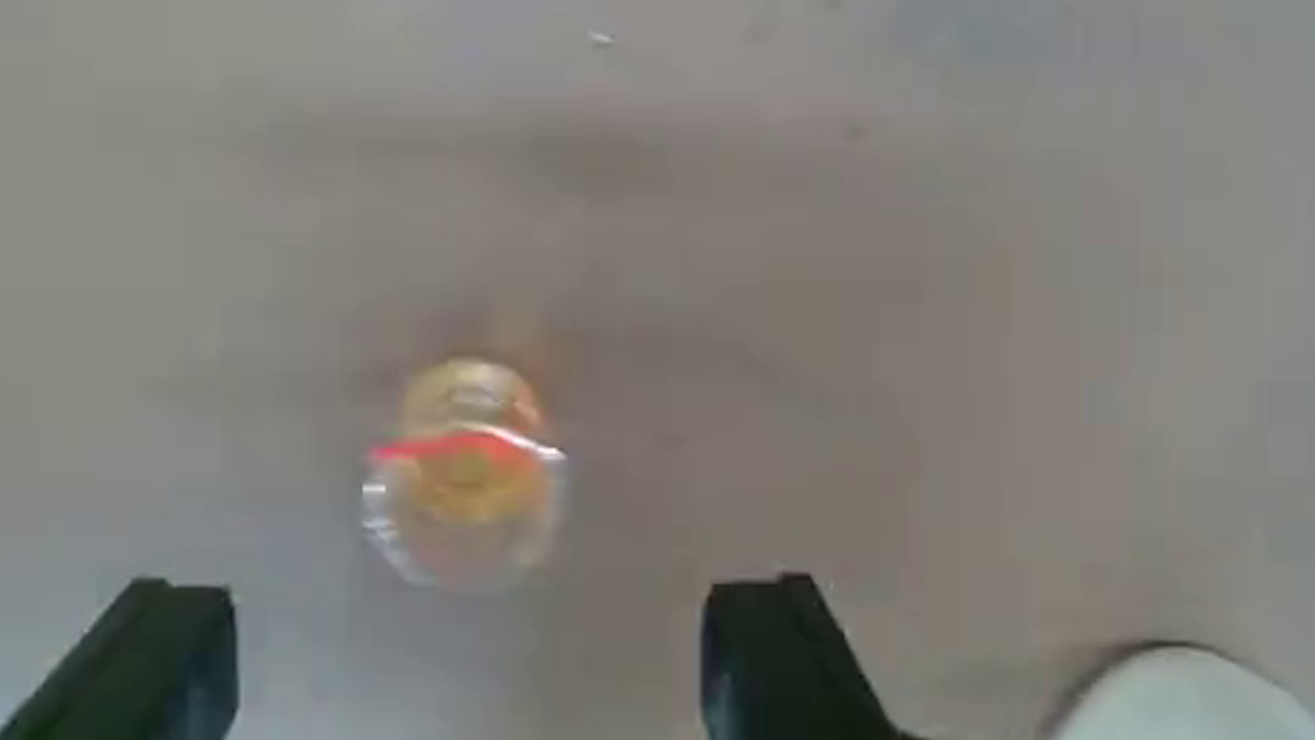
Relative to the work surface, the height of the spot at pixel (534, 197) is 0.00 metres.
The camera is 0.51 metres above the work surface.
